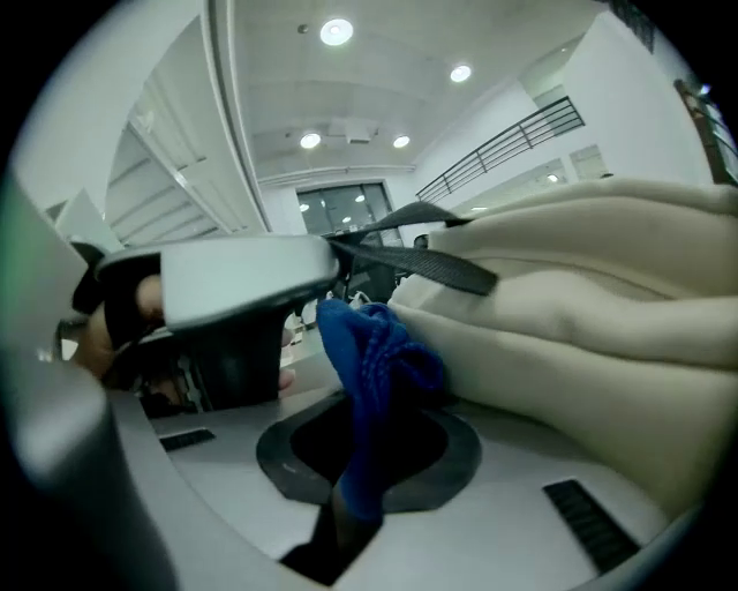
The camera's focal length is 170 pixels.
The surface at (281,221) appears at a camera distance of 4.8 metres.
Judging by eye, the surface at (328,221) is 5.6 metres from the camera.
The image puts the surface at (269,174) at a depth of 4.4 metres.
